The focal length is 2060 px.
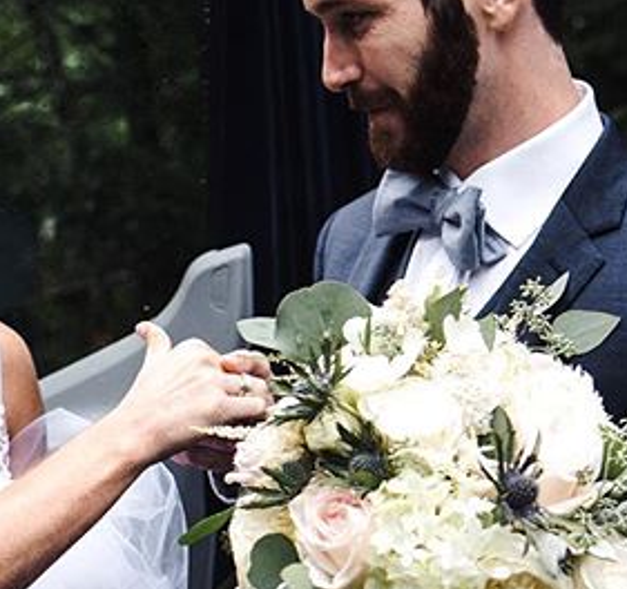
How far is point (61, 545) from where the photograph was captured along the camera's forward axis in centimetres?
209

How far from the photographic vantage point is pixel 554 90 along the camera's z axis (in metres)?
2.48

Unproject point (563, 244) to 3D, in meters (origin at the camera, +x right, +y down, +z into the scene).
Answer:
(0.28, -0.06, 2.36)

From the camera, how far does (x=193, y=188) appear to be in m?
2.98

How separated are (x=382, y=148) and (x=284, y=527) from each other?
25.0 inches

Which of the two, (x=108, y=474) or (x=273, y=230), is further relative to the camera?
(x=273, y=230)

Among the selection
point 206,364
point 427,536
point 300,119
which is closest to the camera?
point 427,536

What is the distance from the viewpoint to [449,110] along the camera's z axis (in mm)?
2425

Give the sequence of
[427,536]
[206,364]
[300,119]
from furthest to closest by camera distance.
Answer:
[300,119] > [206,364] > [427,536]

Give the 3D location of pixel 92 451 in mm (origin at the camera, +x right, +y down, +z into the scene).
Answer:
(-229, 163, 2126)

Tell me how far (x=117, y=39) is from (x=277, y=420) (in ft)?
4.05

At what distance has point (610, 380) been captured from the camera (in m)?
2.26

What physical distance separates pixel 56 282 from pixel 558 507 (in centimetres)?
135

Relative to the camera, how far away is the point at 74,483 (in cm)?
210

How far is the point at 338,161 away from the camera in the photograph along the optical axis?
2889 mm

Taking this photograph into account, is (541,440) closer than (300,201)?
Yes

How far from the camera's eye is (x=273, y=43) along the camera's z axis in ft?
9.32

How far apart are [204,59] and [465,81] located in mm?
646

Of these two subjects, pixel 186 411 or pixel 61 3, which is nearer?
pixel 186 411

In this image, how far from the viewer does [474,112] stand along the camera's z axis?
244cm

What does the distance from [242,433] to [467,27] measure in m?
0.60

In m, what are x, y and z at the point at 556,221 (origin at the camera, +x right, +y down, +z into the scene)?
(0.28, -0.08, 2.38)

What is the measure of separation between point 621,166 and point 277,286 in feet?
1.93
